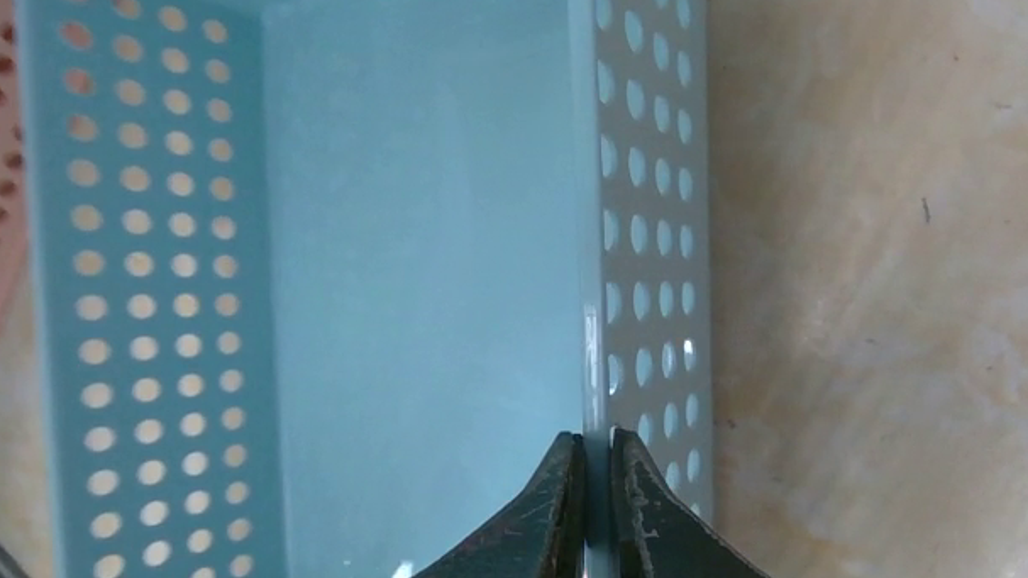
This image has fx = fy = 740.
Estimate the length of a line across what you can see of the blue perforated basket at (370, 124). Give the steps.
Actual size ≈ 18.8 cm
Edge pixels: (34, 259), (704, 249)
Size in pixels = √((704 − 34)² + (259 − 249)²) = 670 px
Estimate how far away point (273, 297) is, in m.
0.269
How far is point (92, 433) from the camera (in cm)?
21.5
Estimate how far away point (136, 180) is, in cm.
22.7
